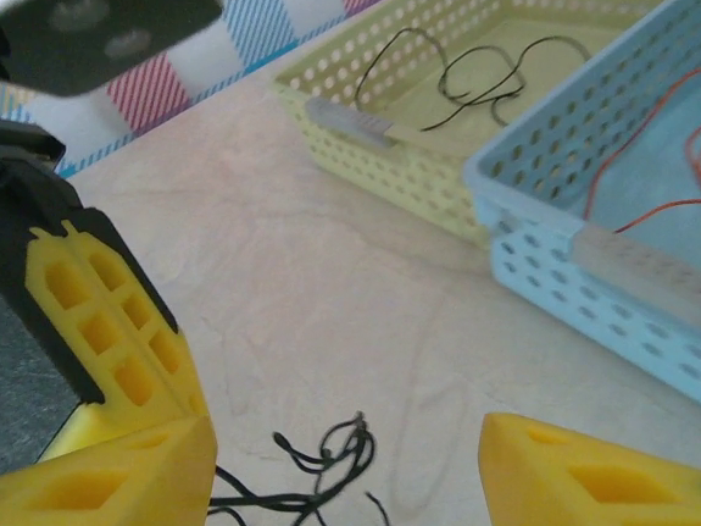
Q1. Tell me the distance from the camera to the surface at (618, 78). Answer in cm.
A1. 26.7 cm

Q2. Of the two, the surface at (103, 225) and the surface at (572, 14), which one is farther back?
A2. The surface at (572, 14)

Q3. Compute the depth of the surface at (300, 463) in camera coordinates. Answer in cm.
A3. 23.9 cm

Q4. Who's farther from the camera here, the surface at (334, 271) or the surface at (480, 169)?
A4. The surface at (334, 271)

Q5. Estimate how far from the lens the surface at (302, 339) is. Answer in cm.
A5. 29.1 cm

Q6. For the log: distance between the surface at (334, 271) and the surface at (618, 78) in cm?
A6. 20.1 cm

